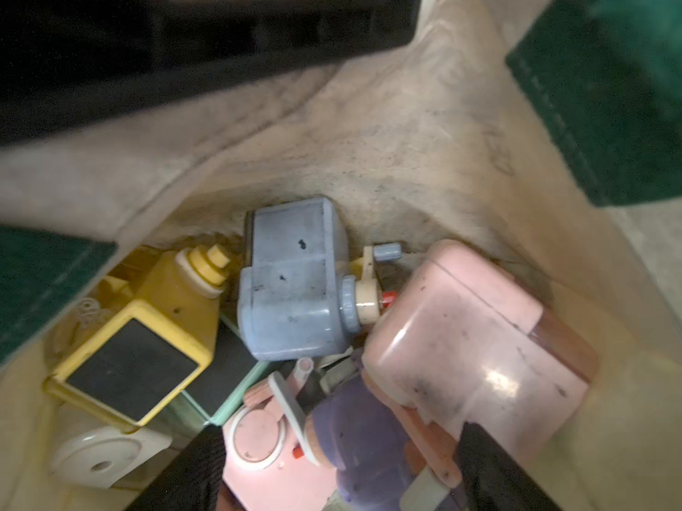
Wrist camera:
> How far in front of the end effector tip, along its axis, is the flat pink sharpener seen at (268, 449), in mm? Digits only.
58
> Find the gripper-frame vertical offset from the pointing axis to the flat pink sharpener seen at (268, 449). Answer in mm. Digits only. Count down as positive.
90
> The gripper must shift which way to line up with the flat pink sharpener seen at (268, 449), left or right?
left
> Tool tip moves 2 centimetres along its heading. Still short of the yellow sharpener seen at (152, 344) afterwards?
yes
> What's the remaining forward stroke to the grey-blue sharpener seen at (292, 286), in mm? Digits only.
75
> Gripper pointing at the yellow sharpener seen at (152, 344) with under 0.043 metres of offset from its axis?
no
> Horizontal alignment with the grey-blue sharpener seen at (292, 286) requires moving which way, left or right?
left
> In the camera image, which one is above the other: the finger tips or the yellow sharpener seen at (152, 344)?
the yellow sharpener seen at (152, 344)
